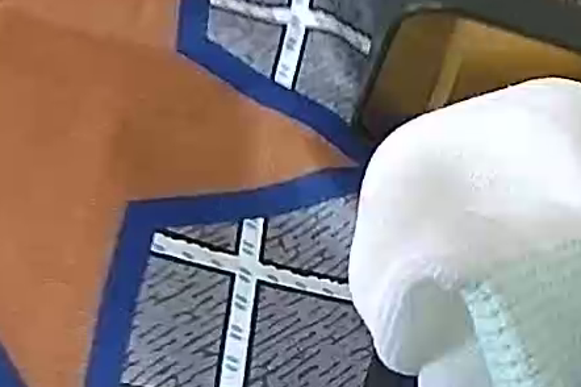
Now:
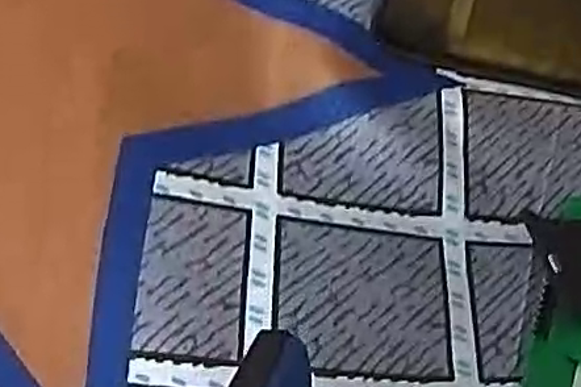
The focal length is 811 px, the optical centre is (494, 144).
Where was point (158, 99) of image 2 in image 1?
[161, 170]
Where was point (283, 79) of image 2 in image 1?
[271, 162]
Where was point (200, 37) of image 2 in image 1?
[202, 119]
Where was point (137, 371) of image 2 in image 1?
out of view
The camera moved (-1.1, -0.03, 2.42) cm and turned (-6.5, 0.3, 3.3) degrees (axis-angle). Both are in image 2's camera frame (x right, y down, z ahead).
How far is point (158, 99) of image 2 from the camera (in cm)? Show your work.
Same point in image 1: (161, 170)
Lens distortion: too large to triangulate
Depth ≈ 16.6 cm
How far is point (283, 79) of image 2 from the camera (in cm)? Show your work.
Same point in image 1: (271, 162)
Lens distortion: small
Without the rotation = (271, 162) rotated by (6.5, -0.3, -3.3) degrees = (264, 83)
Shift in x = 264 − 283 = -19 px
Pixels from centre = 264 − 494 = -230 px
Depth = (focal length × move right − pixels from centre × move ahead) / shift = (811 × (-1.1) − (-230) × 2.42) / (-19) = (-892.1 − (-556.6)) / (-19) = -335.5 / (-19) = 17.7 cm
